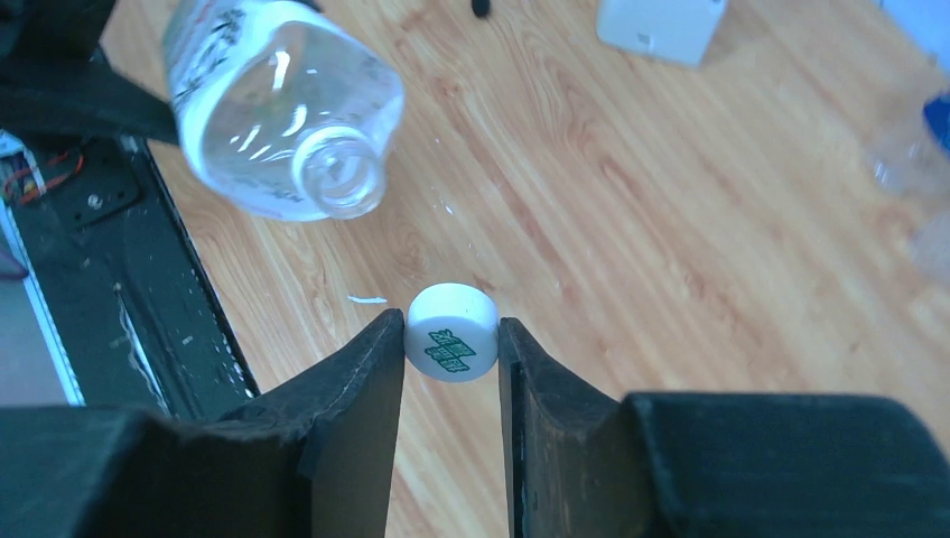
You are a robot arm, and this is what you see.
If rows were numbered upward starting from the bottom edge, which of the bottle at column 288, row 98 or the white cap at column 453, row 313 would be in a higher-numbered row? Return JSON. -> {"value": "the bottle"}
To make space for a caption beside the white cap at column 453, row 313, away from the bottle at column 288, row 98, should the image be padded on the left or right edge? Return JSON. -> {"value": "right"}
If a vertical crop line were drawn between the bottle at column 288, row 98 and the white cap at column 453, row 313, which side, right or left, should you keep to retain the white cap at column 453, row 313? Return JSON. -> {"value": "right"}
